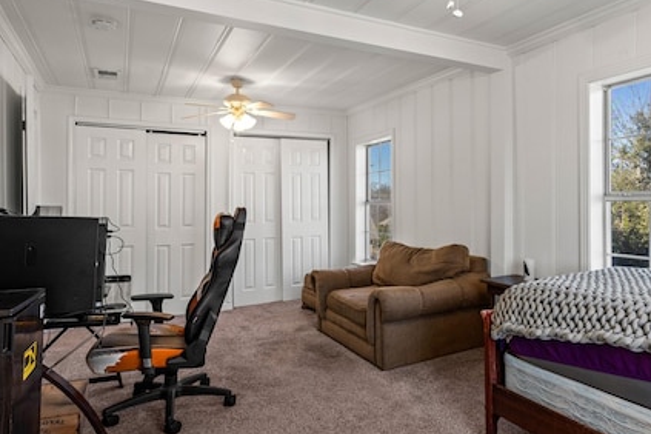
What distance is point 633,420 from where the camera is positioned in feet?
5.00

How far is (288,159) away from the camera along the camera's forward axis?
594 cm

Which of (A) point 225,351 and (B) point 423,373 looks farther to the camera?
(A) point 225,351

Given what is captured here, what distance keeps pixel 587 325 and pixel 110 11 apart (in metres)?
3.28

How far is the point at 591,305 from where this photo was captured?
5.57 ft

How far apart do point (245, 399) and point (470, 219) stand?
2.40 m

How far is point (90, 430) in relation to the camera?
2.69 m

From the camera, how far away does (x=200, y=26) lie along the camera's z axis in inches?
129

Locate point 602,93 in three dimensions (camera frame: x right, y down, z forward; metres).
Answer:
(1.94, -0.87, 2.90)

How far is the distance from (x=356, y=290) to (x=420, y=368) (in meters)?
1.13

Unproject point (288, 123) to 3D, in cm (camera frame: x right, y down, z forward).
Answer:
(-45, -121, 587)

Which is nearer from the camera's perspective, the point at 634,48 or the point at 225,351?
the point at 634,48

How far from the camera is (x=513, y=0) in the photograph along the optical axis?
103 inches

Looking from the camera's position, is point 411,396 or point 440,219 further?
point 440,219

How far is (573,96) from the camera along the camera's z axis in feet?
9.80

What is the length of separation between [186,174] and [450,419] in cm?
420

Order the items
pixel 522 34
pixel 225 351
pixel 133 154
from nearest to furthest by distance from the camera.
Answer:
pixel 522 34 → pixel 225 351 → pixel 133 154

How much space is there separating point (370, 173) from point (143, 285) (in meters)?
3.01

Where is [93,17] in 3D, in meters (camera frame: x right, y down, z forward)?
(-1.51, -1.32, 3.16)

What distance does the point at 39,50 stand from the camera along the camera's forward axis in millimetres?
3835

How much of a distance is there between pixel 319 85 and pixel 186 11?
2.38m

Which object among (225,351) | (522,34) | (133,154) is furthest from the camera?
(133,154)

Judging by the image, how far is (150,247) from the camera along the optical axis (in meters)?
5.43
